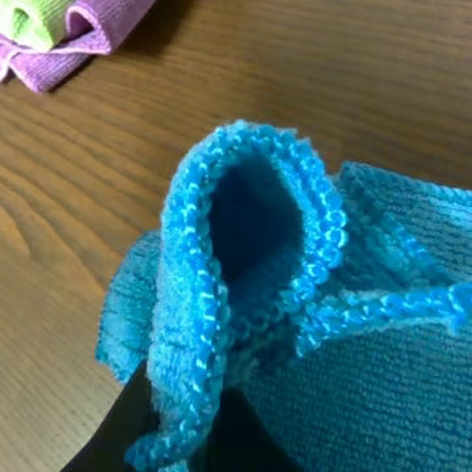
Measured sideways from the fingers, the position of the blue cloth at column 299, row 260 is 1in to the right.
